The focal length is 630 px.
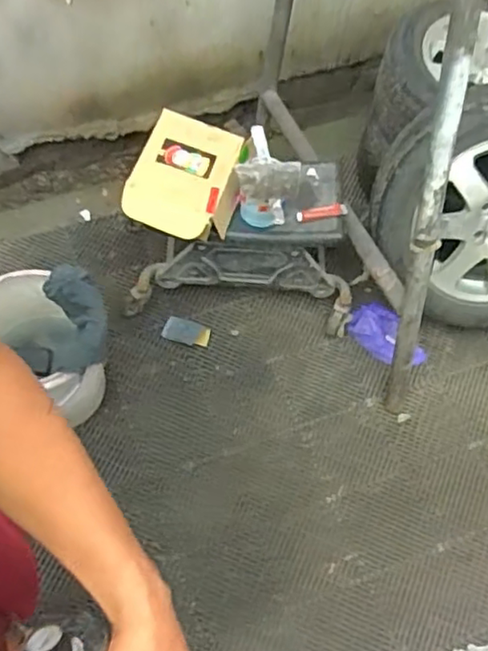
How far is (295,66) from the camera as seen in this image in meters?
2.144

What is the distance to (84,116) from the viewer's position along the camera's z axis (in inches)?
76.90

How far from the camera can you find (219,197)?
145.6 cm

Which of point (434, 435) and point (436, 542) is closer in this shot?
point (436, 542)

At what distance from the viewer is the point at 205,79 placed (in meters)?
2.010

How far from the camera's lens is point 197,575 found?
1413 mm

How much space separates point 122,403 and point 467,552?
0.929 meters

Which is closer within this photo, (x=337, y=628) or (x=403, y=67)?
(x=337, y=628)

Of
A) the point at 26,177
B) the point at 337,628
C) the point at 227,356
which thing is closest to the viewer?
the point at 337,628

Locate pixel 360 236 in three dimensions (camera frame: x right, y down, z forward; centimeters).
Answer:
(28.3, -20.9, 156.4)

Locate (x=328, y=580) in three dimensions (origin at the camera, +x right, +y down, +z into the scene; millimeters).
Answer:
(197, 601, 1411)

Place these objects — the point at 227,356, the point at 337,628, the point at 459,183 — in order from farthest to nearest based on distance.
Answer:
1. the point at 227,356
2. the point at 459,183
3. the point at 337,628

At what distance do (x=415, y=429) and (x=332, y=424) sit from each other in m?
0.219

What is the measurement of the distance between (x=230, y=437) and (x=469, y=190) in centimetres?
82.2

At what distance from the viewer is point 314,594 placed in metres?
1.395

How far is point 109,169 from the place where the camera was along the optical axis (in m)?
2.152

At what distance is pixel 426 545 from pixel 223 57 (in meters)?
1.484

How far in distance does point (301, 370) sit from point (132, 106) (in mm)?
964

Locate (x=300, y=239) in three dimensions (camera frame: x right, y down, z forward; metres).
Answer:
(0.132, -0.196, 1.507)

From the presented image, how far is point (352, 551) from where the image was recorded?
4.739 feet

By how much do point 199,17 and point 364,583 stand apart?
1558mm

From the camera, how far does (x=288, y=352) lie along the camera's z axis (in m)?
1.679

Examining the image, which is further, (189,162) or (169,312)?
(169,312)
